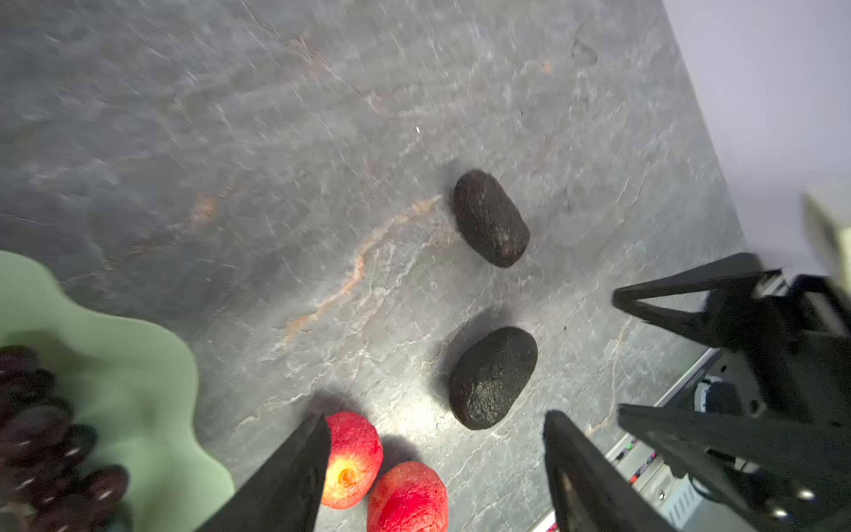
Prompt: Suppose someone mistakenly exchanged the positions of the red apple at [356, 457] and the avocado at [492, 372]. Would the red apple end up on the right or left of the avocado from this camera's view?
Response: Right.

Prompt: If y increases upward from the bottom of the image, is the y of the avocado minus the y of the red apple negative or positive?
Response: Positive.

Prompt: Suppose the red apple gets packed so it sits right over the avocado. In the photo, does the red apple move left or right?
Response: Right.

